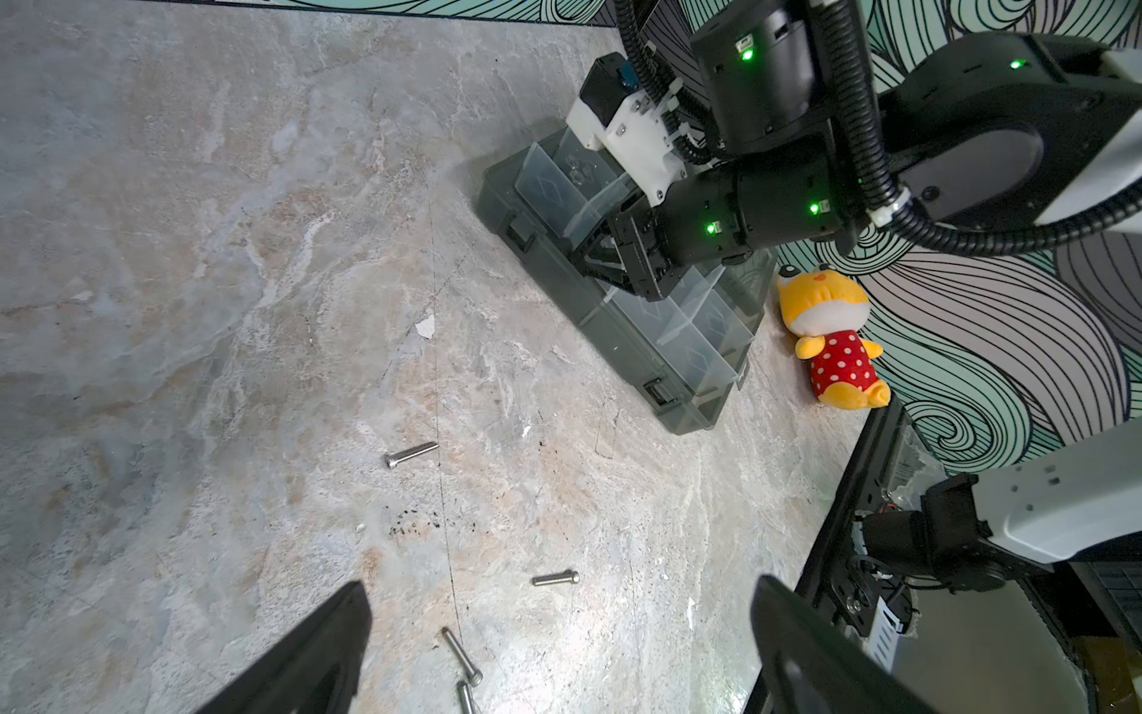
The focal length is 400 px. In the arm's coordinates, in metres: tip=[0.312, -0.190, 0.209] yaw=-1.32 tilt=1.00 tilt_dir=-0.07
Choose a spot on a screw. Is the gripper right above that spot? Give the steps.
Screw: pixel (568, 576)
Going straight down, the gripper lands at: (425, 579)
Offset right in the image ~ 0.104 m
Offset up in the image ~ 0.001 m
Image right, in the arm's axes = (cos(yaw), sin(yaw)) = (cos(-1.32), sin(-1.32)) = (0.248, -0.969)
Image up, in the arm's axes = (-sin(yaw), cos(yaw)) = (0.969, 0.248)
Move = offset right * image right + offset up * image up = 0.104 * (0.248, -0.969) + 0.001 * (0.969, 0.248) = (0.027, -0.101) m
New position = tip + move = (0.312, -0.190) + (0.027, -0.101) = (0.339, -0.291) m
Length of the move = sqrt(0.027**2 + (-0.101)**2) = 0.105 m
Lined up (within 0.02 m)? 0.105 >= 0.02, so no
